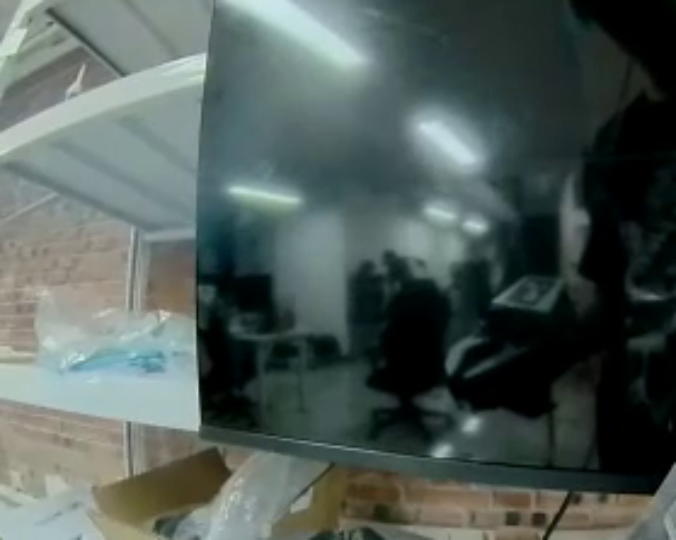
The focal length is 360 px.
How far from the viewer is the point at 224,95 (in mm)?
334

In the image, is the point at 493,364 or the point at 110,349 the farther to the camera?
the point at 110,349

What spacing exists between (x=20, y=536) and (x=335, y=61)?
90.8 centimetres

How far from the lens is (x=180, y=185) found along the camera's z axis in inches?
34.00

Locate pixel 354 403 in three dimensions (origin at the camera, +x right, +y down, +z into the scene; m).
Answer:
(0.013, 0.098, 0.256)

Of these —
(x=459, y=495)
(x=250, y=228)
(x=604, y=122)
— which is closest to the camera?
(x=604, y=122)

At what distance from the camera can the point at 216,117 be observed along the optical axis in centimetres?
33.5

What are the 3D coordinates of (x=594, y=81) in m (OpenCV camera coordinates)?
(0.176, -0.140, 0.220)

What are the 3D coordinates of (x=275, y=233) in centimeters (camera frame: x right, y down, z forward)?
(-5.1, -3.0, 29.7)

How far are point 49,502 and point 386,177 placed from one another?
3.194 feet

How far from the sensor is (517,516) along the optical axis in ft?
2.733

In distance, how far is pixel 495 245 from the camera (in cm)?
22.9

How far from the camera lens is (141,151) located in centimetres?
69.8

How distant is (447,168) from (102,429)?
1479mm

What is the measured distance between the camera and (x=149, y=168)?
0.771 m

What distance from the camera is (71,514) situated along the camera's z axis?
567mm

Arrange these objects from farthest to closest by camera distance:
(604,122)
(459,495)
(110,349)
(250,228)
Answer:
(459,495) > (110,349) > (250,228) > (604,122)

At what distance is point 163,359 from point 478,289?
39.1cm

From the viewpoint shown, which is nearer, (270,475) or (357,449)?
(357,449)

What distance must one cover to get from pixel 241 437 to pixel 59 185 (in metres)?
0.880

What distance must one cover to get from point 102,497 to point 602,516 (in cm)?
127.1

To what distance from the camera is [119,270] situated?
1.250 metres

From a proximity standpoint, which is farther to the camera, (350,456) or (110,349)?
(110,349)
